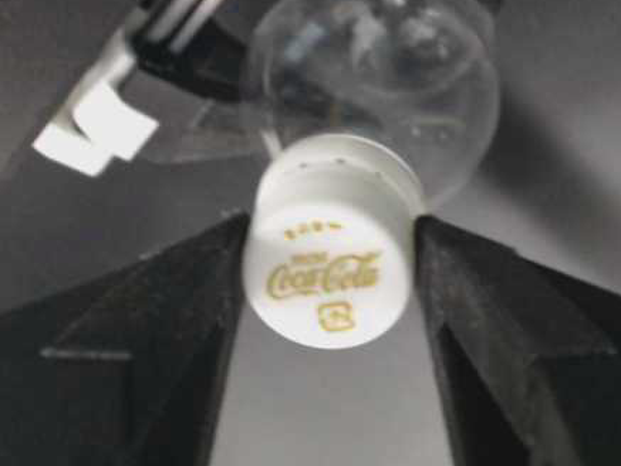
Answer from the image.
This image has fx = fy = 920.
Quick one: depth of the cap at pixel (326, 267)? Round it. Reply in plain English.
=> That's 17 centimeters.
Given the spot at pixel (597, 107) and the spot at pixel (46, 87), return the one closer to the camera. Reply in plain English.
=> I'd say the spot at pixel (46, 87).
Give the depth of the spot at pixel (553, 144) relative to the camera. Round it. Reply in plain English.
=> 36 centimeters.
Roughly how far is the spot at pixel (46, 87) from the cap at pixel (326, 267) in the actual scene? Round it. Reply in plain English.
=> They're about 6 centimeters apart.
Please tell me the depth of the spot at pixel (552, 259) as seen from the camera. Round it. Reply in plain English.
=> It's about 39 centimeters away.
